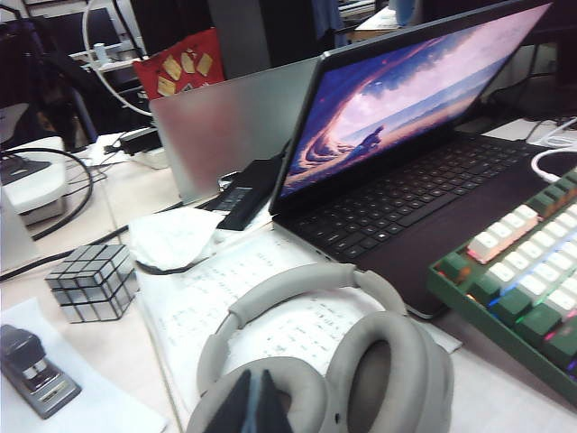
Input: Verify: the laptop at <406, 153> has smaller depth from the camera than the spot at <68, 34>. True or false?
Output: true
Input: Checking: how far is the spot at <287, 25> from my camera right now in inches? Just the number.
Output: 27.9
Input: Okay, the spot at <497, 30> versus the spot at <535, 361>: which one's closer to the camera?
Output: spot at <535, 361>
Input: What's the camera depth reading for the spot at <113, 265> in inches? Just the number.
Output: 16.3
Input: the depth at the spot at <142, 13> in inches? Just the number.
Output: 29.2
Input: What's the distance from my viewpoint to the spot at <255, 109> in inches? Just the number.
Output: 25.1
